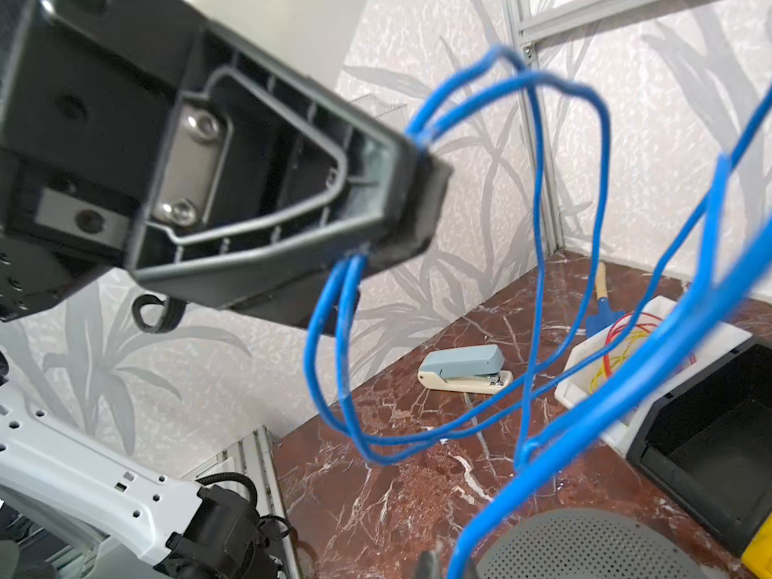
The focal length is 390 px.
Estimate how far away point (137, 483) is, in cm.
35.9
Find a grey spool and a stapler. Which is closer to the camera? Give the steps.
Grey spool: pixel (590, 565), depth ≈ 31.7 cm
Stapler: pixel (463, 369), depth ≈ 59.5 cm
Depths: 31.7 < 59.5
Closer: grey spool
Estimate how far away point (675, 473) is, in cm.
37.6
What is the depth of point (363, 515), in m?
0.513
